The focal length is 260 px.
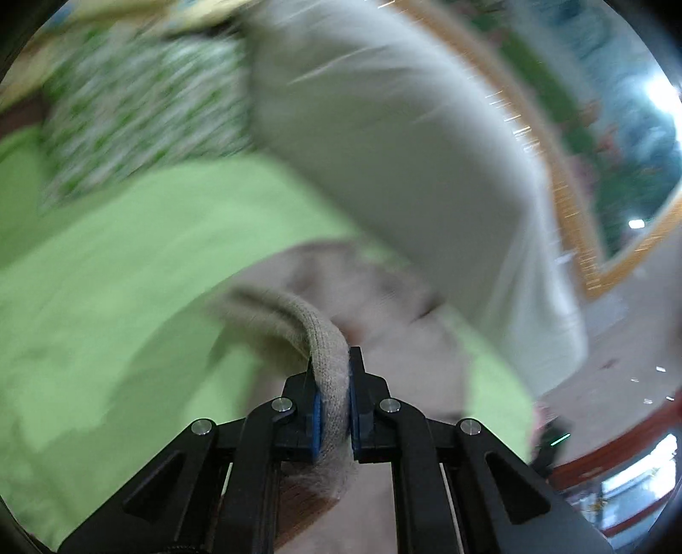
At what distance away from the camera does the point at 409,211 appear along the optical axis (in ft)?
1.505

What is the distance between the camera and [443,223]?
1.442ft

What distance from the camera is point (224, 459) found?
0.063 m

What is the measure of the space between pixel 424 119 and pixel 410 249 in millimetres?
249

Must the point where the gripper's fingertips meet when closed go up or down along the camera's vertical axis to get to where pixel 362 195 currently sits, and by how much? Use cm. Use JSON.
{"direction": "up", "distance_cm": 20.3}

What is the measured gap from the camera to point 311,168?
1.538 ft

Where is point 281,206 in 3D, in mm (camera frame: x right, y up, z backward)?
(-89, 125, -401)

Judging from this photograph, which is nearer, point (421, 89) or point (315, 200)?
point (421, 89)

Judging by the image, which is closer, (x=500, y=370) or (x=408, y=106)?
(x=408, y=106)

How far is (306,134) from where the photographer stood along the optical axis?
0.421 m

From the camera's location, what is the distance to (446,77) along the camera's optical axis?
30.6 centimetres

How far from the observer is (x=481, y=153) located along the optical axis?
0.338m

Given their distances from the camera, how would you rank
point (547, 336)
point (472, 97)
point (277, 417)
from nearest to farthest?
point (277, 417)
point (472, 97)
point (547, 336)

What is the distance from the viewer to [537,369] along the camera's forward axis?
525 millimetres

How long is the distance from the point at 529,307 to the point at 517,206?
0.228 m

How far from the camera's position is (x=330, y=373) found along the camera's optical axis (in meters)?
0.096

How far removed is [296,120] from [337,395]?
0.458 meters

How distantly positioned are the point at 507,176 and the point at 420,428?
430 millimetres

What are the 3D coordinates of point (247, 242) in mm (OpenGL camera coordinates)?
(-119, 55, -330)

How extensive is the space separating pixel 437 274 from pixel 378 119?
31.6 cm

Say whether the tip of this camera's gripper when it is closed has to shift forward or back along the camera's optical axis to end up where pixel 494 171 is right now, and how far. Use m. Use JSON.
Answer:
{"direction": "forward", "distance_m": 0.212}

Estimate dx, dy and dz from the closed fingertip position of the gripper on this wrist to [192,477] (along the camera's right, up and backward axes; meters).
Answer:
(-0.037, -0.015, 0.085)

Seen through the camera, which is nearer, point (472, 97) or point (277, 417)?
point (277, 417)

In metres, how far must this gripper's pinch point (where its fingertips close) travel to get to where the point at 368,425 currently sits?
0.058

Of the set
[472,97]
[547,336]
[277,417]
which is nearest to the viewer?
[277,417]

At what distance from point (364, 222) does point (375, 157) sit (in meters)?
0.133

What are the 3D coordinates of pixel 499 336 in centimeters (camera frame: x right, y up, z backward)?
(36.8, -12.0, -50.9)
